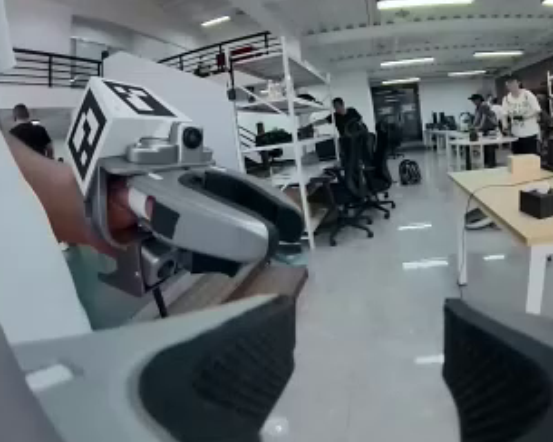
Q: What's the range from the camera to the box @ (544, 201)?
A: ~54.3 cm
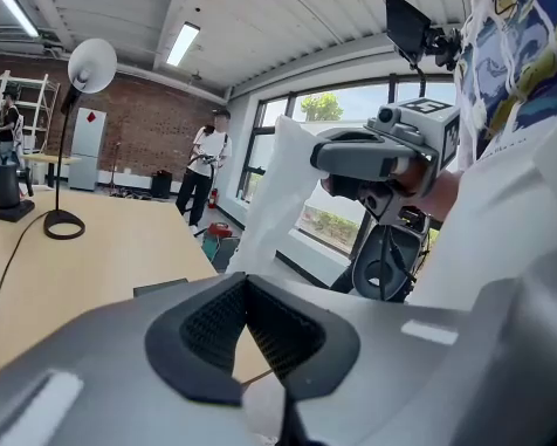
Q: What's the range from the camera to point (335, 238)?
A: ~225.6 cm
